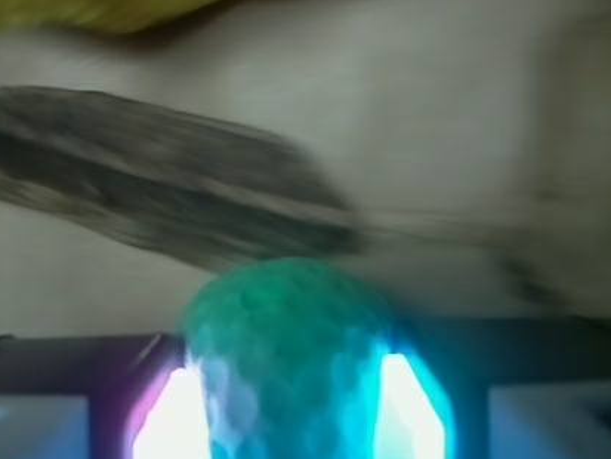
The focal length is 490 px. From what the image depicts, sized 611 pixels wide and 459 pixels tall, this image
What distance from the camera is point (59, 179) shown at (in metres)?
0.08

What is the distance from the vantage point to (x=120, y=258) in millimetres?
82

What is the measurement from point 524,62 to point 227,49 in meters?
0.05

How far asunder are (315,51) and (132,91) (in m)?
0.03

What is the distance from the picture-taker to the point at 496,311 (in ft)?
0.26

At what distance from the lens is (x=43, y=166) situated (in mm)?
77

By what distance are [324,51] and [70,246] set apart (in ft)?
0.18

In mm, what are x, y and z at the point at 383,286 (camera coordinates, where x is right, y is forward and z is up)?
(13, 80, -9)

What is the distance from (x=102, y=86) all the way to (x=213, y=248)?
0.110 feet

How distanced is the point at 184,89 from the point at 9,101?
2.9 centimetres

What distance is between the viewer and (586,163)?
0.07 m

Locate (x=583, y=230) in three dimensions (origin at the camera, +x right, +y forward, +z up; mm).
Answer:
(42, 75, 0)

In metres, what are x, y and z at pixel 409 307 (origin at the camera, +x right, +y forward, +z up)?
(0.017, 0.080, -0.012)

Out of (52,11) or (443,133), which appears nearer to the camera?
(52,11)

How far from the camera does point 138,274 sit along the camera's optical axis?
0.270ft

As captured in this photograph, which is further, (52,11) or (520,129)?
(520,129)

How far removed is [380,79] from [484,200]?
0.081 ft

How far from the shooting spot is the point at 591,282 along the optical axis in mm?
76

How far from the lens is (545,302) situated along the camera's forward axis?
0.255ft

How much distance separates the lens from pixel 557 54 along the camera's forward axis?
0.239ft
